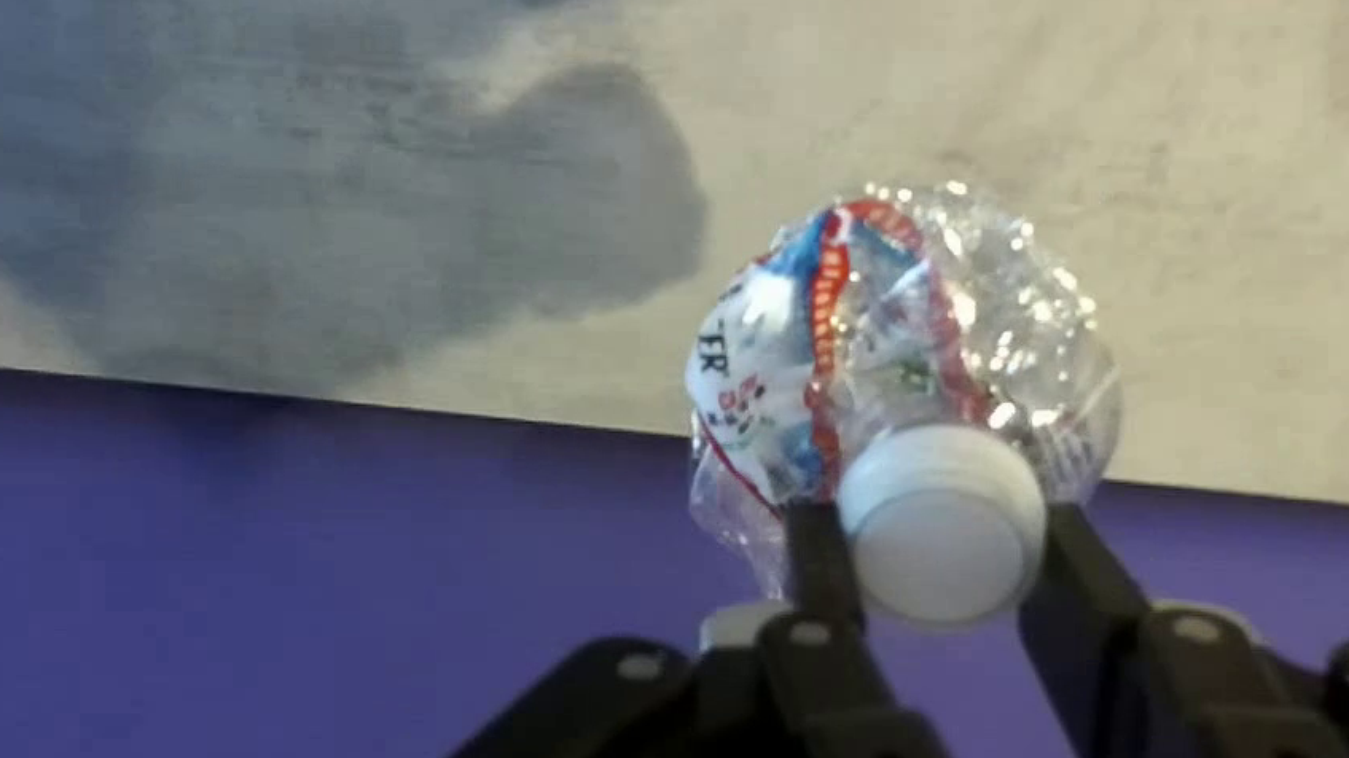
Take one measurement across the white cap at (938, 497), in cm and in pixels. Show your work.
Actual size ~ 2.8 cm
Edges: (918, 427), (974, 621)
Size in the image = sqrt((974 - 918)**2 + (621 - 427)**2) = 202 px
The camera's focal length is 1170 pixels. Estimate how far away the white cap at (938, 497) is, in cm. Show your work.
Distance = focal length * actual size / size in the image = 1170 * 2.8 / 202 = 16.2 cm
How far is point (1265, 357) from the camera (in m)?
0.415
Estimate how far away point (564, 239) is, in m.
0.421
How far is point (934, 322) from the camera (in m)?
0.185
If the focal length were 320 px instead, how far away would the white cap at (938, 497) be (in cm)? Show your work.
Distance = focal length * actual size / size in the image = 320 * 2.8 / 202 = 4.4 cm
